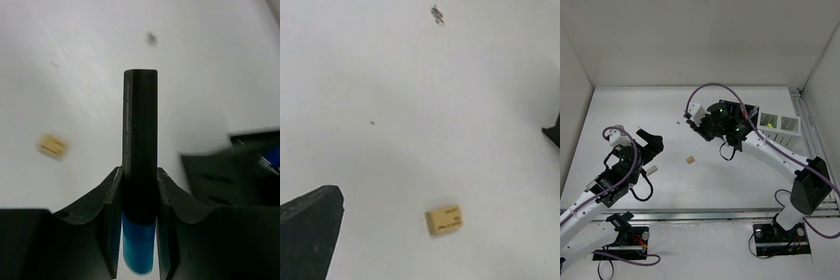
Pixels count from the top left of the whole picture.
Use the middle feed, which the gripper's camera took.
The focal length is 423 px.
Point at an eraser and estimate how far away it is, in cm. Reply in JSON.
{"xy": [445, 221], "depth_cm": 39.6}
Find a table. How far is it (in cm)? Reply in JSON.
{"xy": [305, 77], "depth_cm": 35.4}
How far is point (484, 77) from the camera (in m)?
0.49
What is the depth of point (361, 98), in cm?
38.3
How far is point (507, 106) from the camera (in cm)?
49.9
